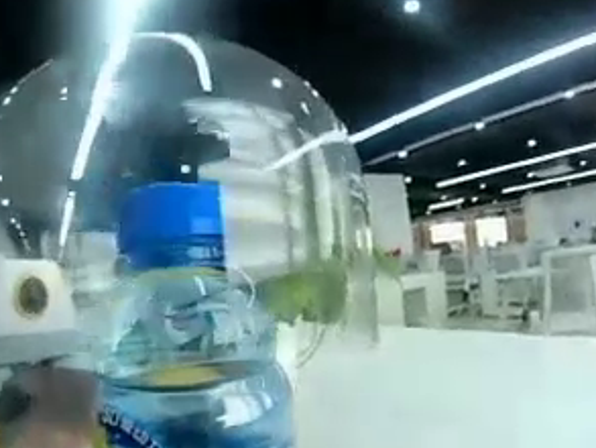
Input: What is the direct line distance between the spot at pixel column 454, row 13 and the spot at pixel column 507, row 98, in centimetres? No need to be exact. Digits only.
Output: 151
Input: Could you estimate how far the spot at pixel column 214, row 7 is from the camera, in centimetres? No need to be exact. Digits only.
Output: 264
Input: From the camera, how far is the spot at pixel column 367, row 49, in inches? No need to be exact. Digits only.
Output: 130
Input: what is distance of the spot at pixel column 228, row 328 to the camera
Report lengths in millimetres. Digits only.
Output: 121
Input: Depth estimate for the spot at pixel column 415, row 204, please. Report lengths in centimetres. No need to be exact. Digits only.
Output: 582
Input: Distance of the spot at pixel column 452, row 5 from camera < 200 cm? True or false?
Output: false
